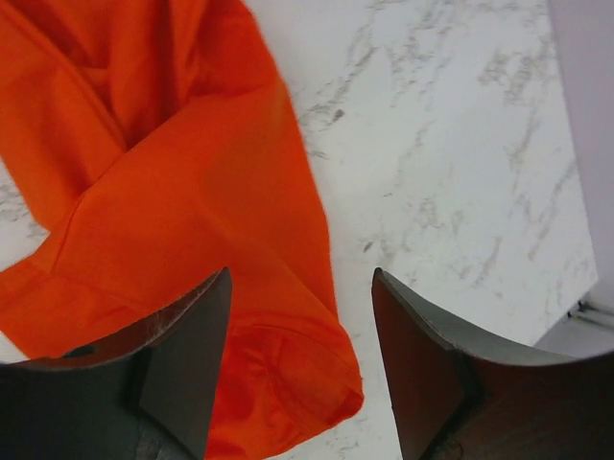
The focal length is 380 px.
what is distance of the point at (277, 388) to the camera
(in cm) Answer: 28.0 cm
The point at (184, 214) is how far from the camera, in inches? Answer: 9.2 in
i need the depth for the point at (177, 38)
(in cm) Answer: 23.9 cm
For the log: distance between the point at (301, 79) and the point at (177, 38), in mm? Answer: 111 mm
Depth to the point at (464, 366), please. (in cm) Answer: 6.5 cm
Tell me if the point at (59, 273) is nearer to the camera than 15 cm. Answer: nope
